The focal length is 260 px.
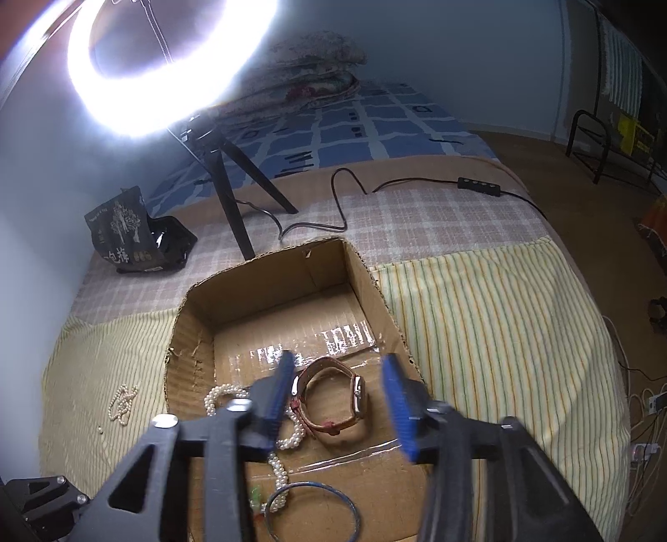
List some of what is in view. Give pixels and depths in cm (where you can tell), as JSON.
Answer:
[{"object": "pearl necklace", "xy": [284, 442]}, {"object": "small pearl bracelet", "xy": [121, 402]}, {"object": "red-green charm", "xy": [256, 496], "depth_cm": 14.7}, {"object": "open cardboard box", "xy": [267, 267], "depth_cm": 22.5}, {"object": "red-strap watch", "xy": [334, 396], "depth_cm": 19.5}, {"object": "tripod", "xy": [226, 196], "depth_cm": 26.9}]

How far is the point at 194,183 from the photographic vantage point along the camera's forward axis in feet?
1.873

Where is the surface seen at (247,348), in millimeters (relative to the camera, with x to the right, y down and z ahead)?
(-85, 56, 233)

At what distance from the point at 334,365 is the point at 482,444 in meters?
0.147

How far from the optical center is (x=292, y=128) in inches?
26.67

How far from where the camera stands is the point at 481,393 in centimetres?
17.3

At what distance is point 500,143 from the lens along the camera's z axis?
1.117m

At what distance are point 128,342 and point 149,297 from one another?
0.080 metres

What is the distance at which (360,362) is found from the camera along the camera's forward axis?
20.8 cm

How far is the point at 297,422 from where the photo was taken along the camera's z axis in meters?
0.182

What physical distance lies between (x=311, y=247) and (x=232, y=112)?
940mm

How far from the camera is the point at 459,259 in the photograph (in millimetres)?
252

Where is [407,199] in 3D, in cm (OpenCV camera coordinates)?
(9.9, -12.6, 33.3)

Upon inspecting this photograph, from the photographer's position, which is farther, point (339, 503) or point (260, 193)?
point (260, 193)

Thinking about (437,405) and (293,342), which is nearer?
(437,405)

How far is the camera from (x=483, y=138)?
1.171 metres

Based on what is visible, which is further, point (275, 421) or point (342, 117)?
point (342, 117)

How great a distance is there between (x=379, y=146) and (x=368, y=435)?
1.730ft
